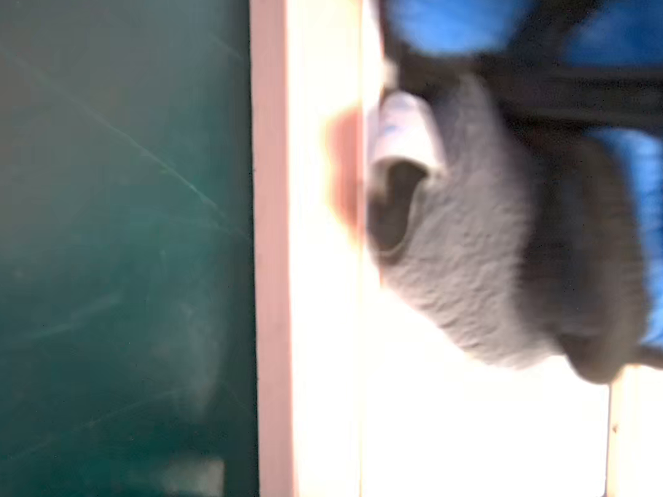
### The spot at (398, 183) to the spot at (517, 419), how far?
A) 4.8 centimetres
B) 1.4 centimetres
C) 8.8 centimetres
D) 2.6 centimetres
C

### Find the distance between the spot at (52, 19) and the camera.
A) 7.6 centimetres
B) 13.0 centimetres
A

### Measure the straight-line distance from the spot at (513, 476) to the spot at (52, 19).
A) 15.4 centimetres
B) 8.5 centimetres
A

### What depth does the camera see the spot at (2, 328) at?
A) 3.9 centimetres
B) 23.8 centimetres
C) 13.1 centimetres
D) 7.2 centimetres
D

### Find the depth of the spot at (308, 66).
A) 11.7 centimetres
B) 7.6 centimetres
B

### i need the depth for the spot at (660, 52)
A) 3.1 centimetres
B) 6.5 centimetres
B

### Tell which is farther away: the spot at (517, 419) or the spot at (398, 183).
A) the spot at (398, 183)
B) the spot at (517, 419)
B

